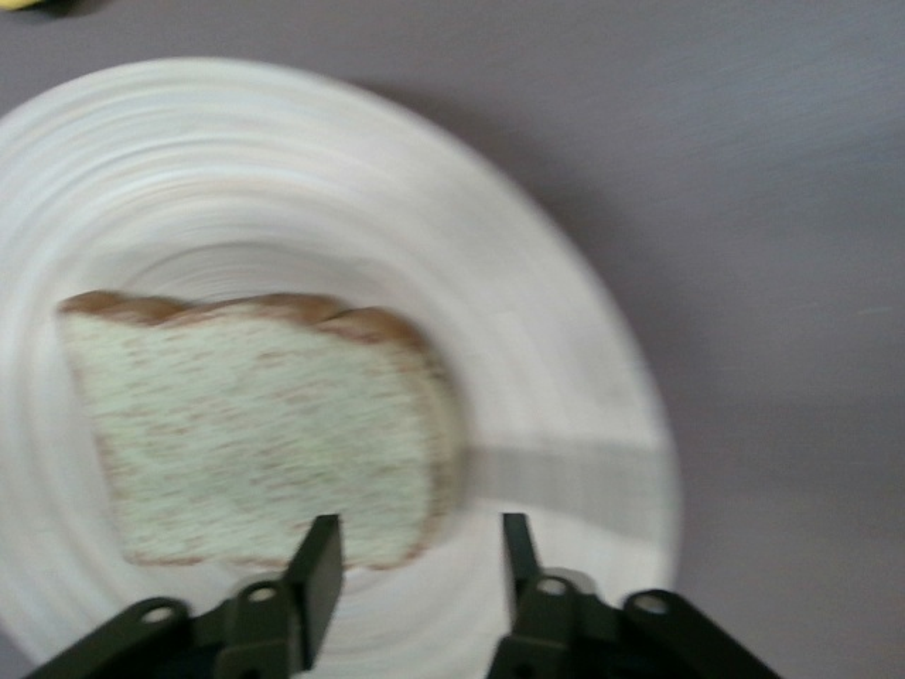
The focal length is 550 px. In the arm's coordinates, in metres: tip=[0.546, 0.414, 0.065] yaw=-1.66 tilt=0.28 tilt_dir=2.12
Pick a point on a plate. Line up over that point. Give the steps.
Plate: at (567, 355)
Spot straight below the gripper: (447, 479)
Offset right in the image ≈ 0.040 m
Offset up in the image ≈ 0.049 m
Image right, in the arm's axes = (cos(yaw), sin(yaw)) = (cos(-1.66), sin(-1.66)) = (-0.089, -0.996)
Image up, in the arm's axes = (-sin(yaw), cos(yaw)) = (0.996, -0.089)
Move = offset right * image right + offset up * image up = 0.040 * (-0.089, -0.996) + 0.049 * (0.996, -0.089) = (0.045, -0.044) m
Goal = tip + move = (0.546, 0.414) + (0.045, -0.044) = (0.591, 0.370) m
Distance to move = sqrt(0.045^2 + (-0.044)^2) = 0.063 m
Lined up to begin with (within 0.02 m)? 0.063 >= 0.02, so no
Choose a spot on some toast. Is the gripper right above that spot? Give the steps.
Toast: at (255, 423)
Spot straight below the gripper: (447, 479)
Offset right in the image ≈ -0.070 m
Offset up in the image ≈ 0.020 m
Image right, in the arm's axes = (cos(yaw), sin(yaw)) = (cos(-1.66), sin(-1.66)) = (-0.089, -0.996)
Image up, in the arm's axes = (-sin(yaw), cos(yaw)) = (0.996, -0.089)
Move = offset right * image right + offset up * image up = -0.070 * (-0.089, -0.996) + 0.020 * (0.996, -0.089) = (0.026, 0.068) m
Goal = tip + move = (0.546, 0.414) + (0.026, 0.068) = (0.572, 0.482) m
Distance to move = sqrt(0.026^2 + 0.068^2) = 0.073 m
Lined up (within 0.02 m)? 0.073 >= 0.02, so no
